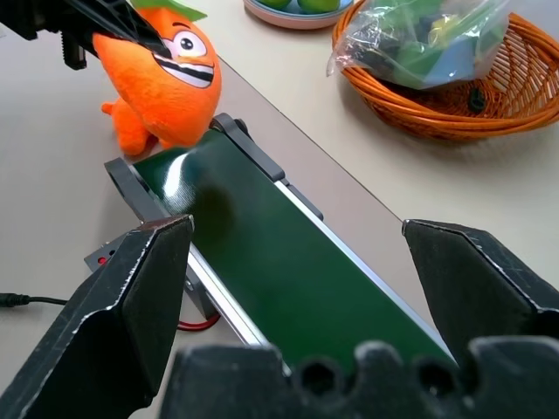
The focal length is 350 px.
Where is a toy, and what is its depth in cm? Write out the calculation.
Location: (169, 95)
Edges: (112, 81), (218, 65)
Size in pixels = sqrt((218 - 112)^2 + (81 - 65)^2) = 107 px
Real size: about 6.2 cm
Distance = focal length * real size / size in pixels = 350 * 6.2 / 107 = 20.3 cm
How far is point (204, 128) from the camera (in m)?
0.21
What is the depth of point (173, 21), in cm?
20.7
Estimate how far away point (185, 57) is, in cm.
20.0
